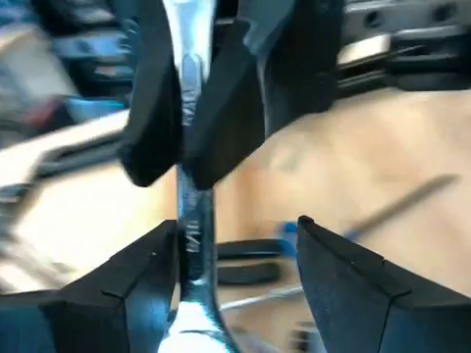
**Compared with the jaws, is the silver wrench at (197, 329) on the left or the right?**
left

